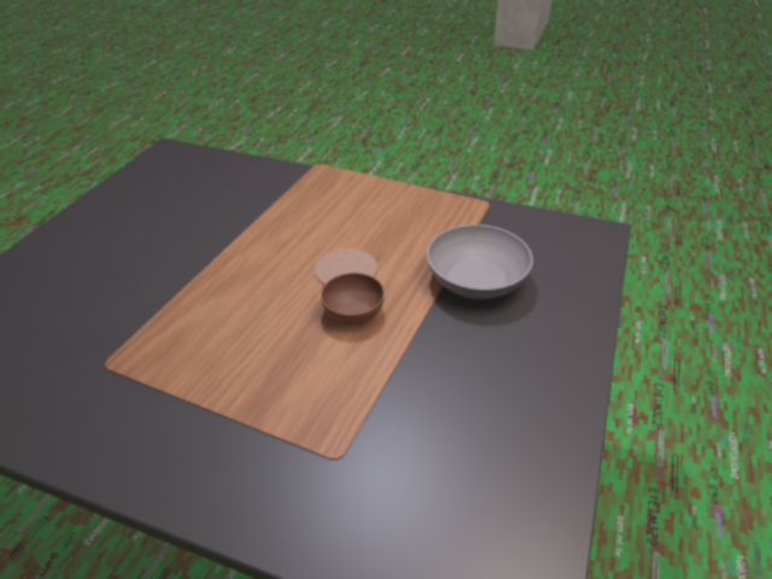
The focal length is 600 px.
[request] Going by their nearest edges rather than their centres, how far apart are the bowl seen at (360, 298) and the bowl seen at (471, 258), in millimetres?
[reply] approx. 77 millimetres
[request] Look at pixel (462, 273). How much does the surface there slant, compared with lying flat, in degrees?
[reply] approx. 0 degrees
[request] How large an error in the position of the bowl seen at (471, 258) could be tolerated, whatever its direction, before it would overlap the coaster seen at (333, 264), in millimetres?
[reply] approx. 88 millimetres
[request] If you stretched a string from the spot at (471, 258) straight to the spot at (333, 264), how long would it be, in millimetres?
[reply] approx. 219 millimetres
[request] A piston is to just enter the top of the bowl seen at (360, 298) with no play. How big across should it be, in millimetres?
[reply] approx. 87 millimetres
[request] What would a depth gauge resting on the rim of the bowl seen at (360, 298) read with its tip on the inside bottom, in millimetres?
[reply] approx. 37 millimetres
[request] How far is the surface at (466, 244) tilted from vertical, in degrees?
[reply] approx. 40 degrees
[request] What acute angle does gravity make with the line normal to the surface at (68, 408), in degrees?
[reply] approx. 0 degrees
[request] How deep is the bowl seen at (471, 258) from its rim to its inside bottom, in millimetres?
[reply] approx. 45 millimetres
